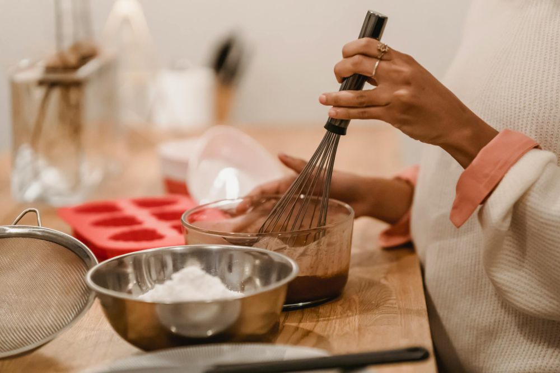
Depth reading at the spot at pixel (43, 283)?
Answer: The camera is 101.9 centimetres from the spot at pixel (43, 283).
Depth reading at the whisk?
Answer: The camera is 108.4 centimetres from the whisk.
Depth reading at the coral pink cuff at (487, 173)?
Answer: The camera is 101.7 centimetres from the coral pink cuff at (487, 173).
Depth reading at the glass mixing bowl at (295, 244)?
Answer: The camera is 103.3 centimetres from the glass mixing bowl at (295, 244).
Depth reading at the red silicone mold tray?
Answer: The camera is 134.5 centimetres from the red silicone mold tray.
